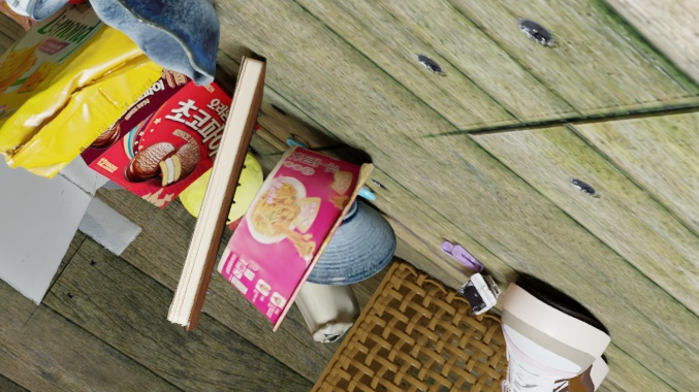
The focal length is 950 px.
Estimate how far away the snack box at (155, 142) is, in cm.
91.0
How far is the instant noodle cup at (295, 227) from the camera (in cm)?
87.4
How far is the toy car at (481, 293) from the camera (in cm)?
102.1
